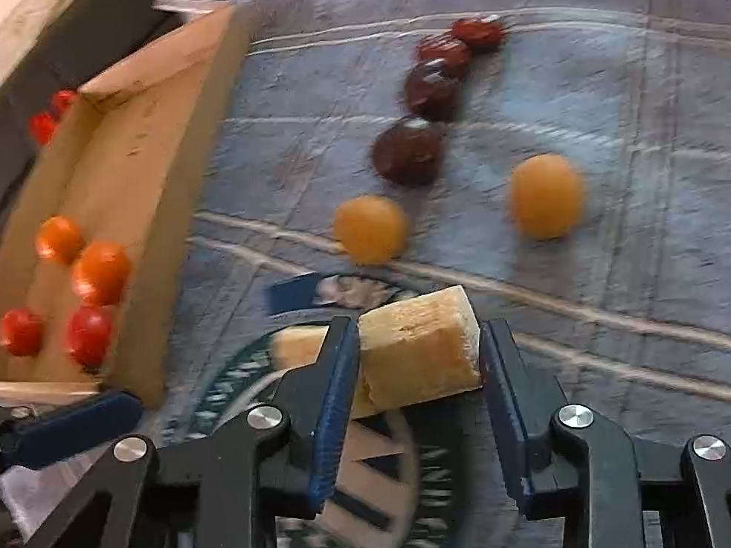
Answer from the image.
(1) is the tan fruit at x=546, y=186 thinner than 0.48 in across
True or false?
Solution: False
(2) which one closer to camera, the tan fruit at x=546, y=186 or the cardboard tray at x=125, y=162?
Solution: The tan fruit
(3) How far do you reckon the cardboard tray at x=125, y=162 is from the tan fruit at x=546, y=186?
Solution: 30.8 cm
